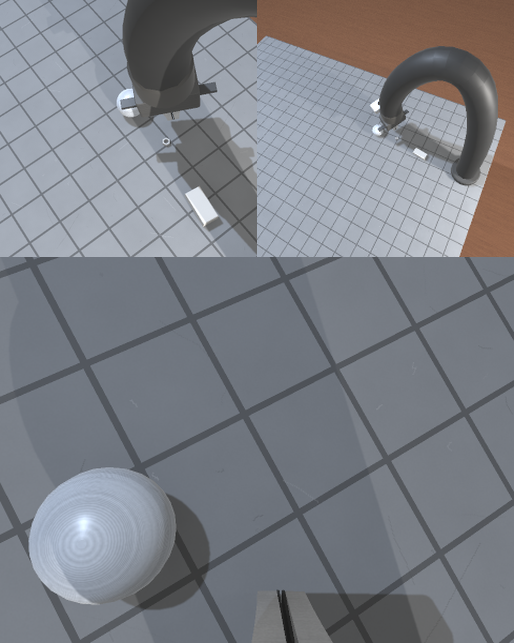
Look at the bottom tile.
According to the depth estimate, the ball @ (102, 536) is 76 millimeters from the camera.
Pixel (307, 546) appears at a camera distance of 122 millimeters.
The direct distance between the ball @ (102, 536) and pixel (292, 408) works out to 85 millimeters.
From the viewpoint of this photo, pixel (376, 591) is 124 millimeters away.
